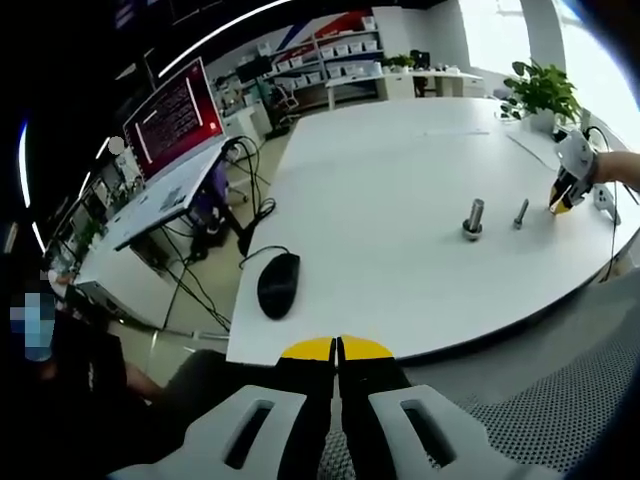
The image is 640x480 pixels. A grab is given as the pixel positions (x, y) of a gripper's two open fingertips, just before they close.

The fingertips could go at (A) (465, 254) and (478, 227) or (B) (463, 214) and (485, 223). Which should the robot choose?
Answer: B

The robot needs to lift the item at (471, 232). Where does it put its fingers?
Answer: [[460, 211], [490, 224]]

